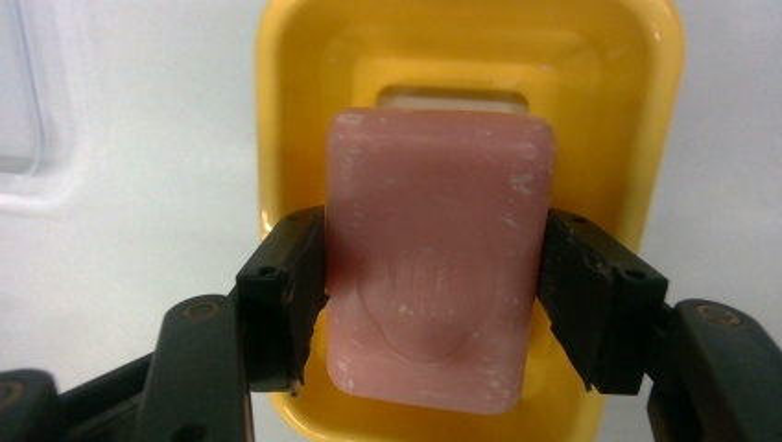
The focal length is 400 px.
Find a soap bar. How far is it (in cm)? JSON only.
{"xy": [438, 174], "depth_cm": 7.4}
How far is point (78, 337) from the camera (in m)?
0.170
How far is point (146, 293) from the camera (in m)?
0.158
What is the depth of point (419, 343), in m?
0.084
